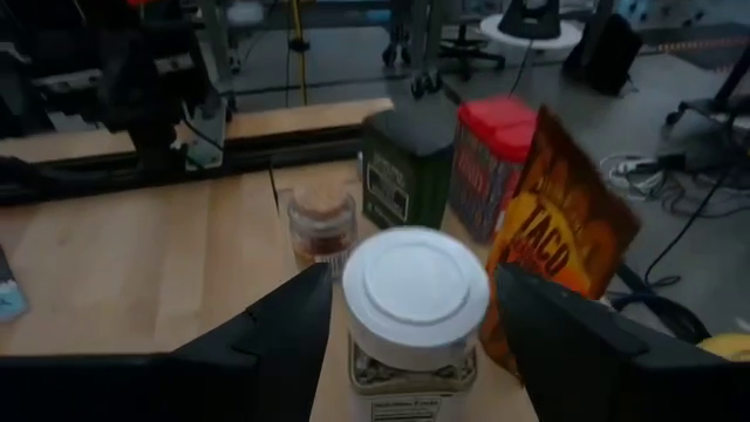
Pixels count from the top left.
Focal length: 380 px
Operator: how much to nudge the hand left or right for the red-lidded tin at pixel (492, 164)
A. left 58 millimetres
B. right 58 millimetres
Robot: B
Operator: In which direction and by how much should the end effector translate sideways to align with the small amber jar at pixel (321, 223)?
A. left 43 millimetres
B. right 43 millimetres
Robot: A
Operator: What's the left-right and up-down distance between where the gripper is pointing and the white-lidded jar at pixel (413, 292)?
Robot: left 0 millimetres and down 7 millimetres
Operator: Question for the scene: gripper goes 33 millimetres ahead in its facing direction — is the orange taco packet at pixel (563, 235) still beyond it?
A. No
B. Yes
Robot: B
Operator: Would the gripper still be short of the red-lidded tin at pixel (492, 164) after advancing 300 millimetres in the direction it points?
A. No
B. Yes
Robot: A
Operator: How far across, left or right, is the orange taco packet at pixel (563, 235) from the jaws?
A. left 63 millimetres
B. right 63 millimetres
Robot: B
Operator: How far are you from the dark green tin at pixel (403, 170)? Measure from the fingertips.
A. 255 millimetres
B. 1051 millimetres
C. 125 millimetres
D. 517 millimetres
Robot: C
Operator: If the gripper moves 240 millimetres in the direction it points, is it still short of the small amber jar at pixel (321, 223), or not?
A. Yes
B. No
Robot: B
